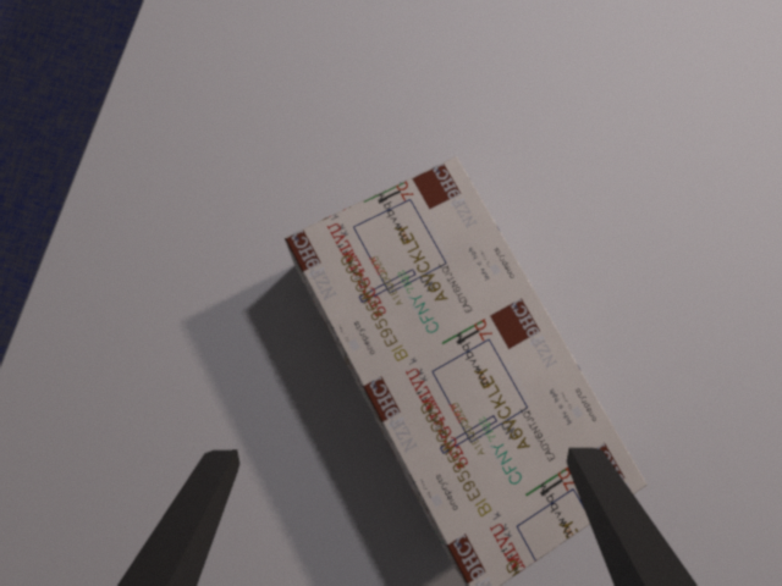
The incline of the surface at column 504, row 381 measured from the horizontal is 0°.
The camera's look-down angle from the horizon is 78°.
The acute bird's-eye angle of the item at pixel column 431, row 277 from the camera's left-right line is 61°.
